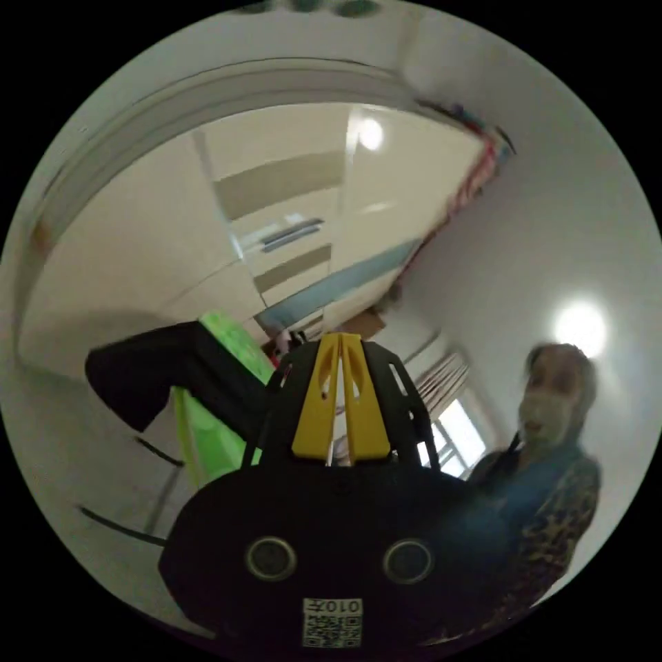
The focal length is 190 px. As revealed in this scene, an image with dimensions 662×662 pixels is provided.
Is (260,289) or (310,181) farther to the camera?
(260,289)

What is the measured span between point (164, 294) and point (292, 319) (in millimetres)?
1268

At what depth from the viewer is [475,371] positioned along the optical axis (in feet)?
10.775

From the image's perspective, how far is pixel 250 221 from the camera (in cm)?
64.8

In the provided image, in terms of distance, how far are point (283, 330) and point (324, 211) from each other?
1342mm

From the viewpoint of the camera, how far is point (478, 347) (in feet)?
9.494

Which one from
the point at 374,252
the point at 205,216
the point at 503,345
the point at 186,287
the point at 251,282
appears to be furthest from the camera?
the point at 503,345

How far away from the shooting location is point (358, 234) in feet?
3.885

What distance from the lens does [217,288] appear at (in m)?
0.866

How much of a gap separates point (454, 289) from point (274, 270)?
277.5 centimetres

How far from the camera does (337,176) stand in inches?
25.97

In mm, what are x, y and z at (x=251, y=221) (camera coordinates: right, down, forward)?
(-328, -471, 650)

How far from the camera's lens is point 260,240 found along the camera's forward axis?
2.540 feet

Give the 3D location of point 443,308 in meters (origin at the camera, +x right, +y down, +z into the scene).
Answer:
(1.971, -0.545, 3.136)

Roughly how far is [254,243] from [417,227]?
4.969 feet

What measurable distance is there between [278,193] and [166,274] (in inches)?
21.48

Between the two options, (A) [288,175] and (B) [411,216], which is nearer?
(A) [288,175]

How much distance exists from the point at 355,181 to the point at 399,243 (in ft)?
3.588

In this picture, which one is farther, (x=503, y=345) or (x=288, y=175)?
(x=503, y=345)

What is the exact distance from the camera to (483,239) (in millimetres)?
1733

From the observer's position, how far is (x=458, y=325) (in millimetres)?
3034

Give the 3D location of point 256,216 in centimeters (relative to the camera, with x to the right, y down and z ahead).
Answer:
(-30.5, -48.7, 64.4)

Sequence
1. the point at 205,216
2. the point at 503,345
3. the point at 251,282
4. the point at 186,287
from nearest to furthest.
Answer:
the point at 205,216 < the point at 186,287 < the point at 251,282 < the point at 503,345
